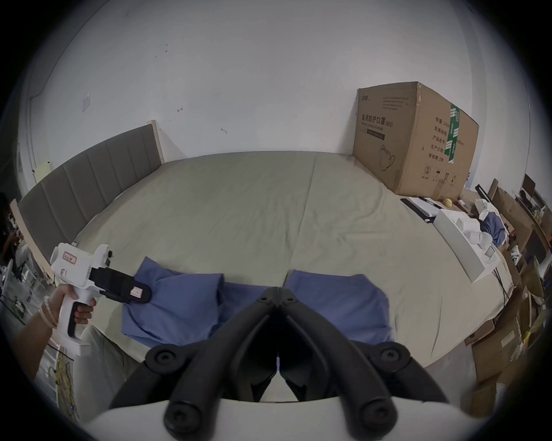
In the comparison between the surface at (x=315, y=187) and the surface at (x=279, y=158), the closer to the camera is the surface at (x=315, y=187).
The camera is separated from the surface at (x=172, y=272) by 294 millimetres.
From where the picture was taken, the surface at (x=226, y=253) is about 348 millimetres away.
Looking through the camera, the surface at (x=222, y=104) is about 881 millimetres away.
